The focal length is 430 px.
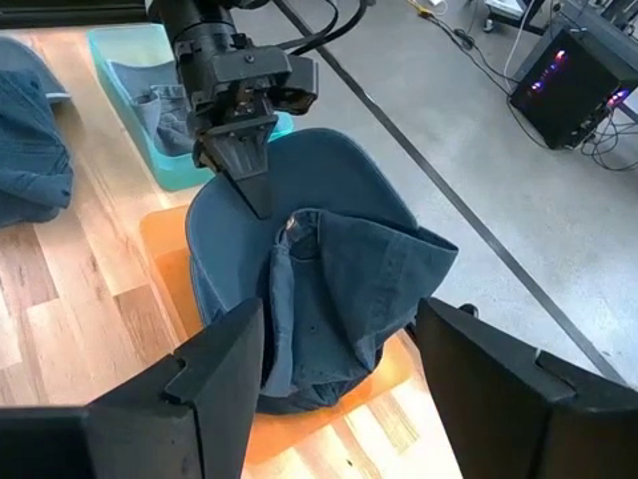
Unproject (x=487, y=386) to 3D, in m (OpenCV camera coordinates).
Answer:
(0.029, 0.025, 0.074)

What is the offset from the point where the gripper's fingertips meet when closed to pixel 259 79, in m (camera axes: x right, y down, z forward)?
(-0.048, -0.128, 0.184)

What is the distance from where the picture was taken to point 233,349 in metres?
0.07

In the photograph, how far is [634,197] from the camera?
8.344ft

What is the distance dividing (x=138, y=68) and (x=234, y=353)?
0.65 m

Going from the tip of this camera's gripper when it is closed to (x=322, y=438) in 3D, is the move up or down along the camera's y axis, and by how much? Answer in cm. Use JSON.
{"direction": "down", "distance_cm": 17.3}

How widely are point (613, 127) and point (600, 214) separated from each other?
0.76 m

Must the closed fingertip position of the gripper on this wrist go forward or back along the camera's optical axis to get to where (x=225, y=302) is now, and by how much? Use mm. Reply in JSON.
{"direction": "forward", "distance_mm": 219}

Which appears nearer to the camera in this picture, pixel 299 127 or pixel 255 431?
pixel 255 431

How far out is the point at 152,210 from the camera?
50.9 centimetres

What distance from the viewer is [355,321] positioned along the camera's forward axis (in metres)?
0.35

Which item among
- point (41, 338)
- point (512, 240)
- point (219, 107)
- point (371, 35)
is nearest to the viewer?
point (219, 107)

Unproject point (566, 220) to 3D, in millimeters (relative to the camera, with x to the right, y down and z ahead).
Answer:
(1268, -99, 2230)

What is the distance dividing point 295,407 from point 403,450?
0.389 feet

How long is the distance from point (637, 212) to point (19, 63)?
2.91 m

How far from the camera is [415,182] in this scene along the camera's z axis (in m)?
2.06

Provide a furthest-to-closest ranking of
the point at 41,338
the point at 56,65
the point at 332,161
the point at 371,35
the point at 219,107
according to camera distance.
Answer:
the point at 371,35 → the point at 56,65 → the point at 41,338 → the point at 332,161 → the point at 219,107

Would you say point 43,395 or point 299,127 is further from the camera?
point 299,127

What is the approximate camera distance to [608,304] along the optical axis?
193.0cm

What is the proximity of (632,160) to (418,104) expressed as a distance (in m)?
1.41

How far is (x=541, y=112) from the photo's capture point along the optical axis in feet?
8.73

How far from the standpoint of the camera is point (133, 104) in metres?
0.51

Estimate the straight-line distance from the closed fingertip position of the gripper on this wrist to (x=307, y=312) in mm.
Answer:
264

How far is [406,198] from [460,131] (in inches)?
30.02

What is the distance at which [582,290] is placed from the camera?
193.6 centimetres

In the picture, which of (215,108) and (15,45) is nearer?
(215,108)

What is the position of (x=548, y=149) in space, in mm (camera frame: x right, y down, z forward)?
(1370, -537, 2603)
